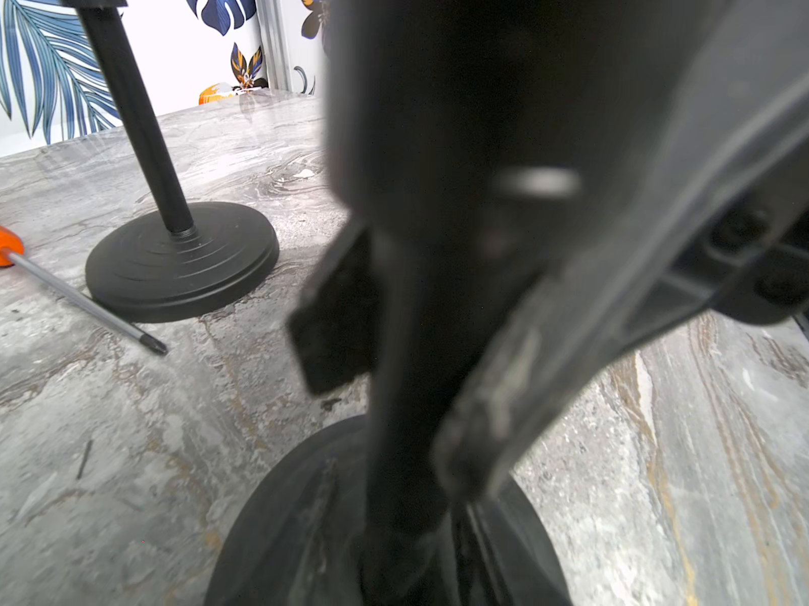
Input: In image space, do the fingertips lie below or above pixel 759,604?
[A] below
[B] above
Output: B
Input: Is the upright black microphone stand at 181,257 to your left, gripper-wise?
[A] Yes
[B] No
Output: A
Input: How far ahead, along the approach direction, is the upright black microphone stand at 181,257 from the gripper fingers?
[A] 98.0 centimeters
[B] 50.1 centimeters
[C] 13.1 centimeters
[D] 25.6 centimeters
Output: C
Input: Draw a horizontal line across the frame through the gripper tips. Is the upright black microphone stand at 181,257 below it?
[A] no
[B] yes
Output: A
